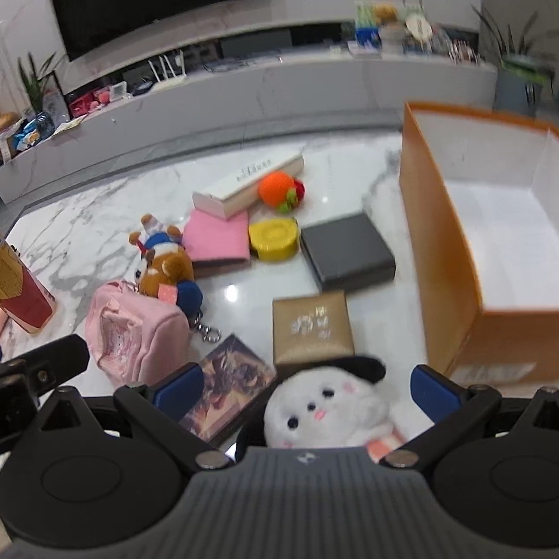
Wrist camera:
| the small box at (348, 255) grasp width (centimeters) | 7 |
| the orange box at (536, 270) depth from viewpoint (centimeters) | 29 |
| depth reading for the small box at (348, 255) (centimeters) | 29 |
